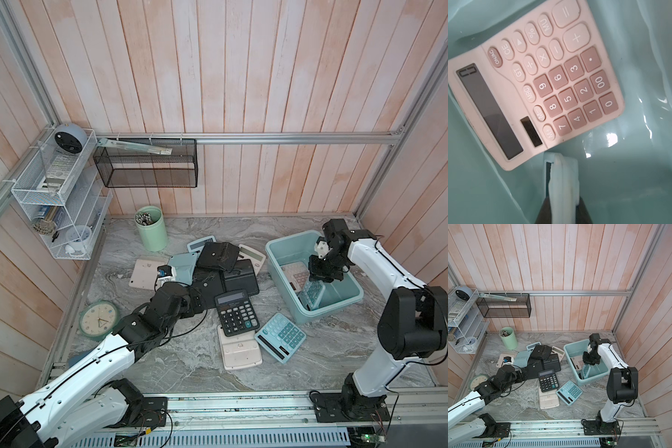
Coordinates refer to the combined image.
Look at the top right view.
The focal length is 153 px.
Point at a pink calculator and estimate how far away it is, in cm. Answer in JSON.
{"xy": [534, 82], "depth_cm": 14.4}
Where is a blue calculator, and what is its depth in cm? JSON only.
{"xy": [563, 176], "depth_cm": 7.8}
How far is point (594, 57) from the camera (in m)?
0.133
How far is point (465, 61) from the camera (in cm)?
13.8
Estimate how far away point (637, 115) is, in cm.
16.3
